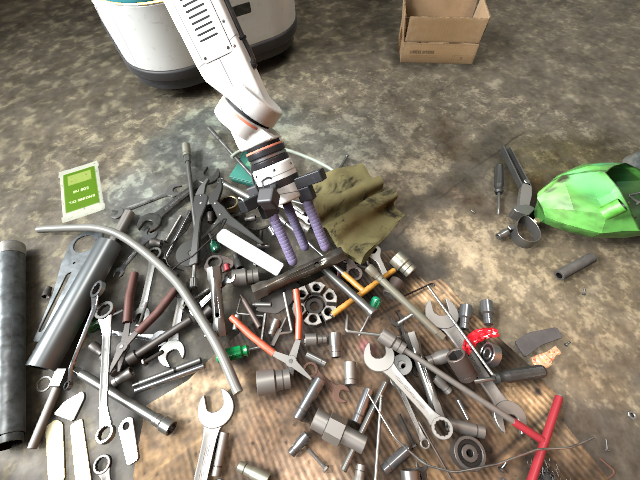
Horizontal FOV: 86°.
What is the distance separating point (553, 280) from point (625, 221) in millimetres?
166

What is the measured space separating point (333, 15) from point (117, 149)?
0.829 m

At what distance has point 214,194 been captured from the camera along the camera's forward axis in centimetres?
71.7

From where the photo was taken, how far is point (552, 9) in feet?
3.761

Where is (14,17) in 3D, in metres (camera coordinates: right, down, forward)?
(-1.075, -0.783, 1.203)

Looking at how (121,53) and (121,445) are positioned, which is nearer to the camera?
(121,445)

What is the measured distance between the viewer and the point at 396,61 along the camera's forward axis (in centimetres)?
100.7

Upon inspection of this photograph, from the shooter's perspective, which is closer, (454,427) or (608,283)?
(454,427)

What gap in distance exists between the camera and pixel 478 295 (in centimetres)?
61.5

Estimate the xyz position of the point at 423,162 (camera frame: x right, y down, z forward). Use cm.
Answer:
(23.9, -17.9, 79.0)

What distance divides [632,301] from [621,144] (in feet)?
1.386

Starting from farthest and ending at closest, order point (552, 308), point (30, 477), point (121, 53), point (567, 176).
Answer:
1. point (121, 53)
2. point (567, 176)
3. point (552, 308)
4. point (30, 477)

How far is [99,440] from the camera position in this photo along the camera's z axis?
470 millimetres

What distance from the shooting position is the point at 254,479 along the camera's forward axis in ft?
1.523

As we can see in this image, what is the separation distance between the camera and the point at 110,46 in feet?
3.567

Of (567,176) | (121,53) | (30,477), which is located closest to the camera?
(30,477)

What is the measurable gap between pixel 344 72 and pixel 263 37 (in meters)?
0.240

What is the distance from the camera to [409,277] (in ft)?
2.076

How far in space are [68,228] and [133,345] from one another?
0.980 ft

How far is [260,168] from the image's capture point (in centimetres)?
53.0

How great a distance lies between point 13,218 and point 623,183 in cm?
130.2

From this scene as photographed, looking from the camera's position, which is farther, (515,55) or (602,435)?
(515,55)

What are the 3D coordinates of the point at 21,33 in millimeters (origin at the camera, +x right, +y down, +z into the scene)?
(-998, -691, 1143)
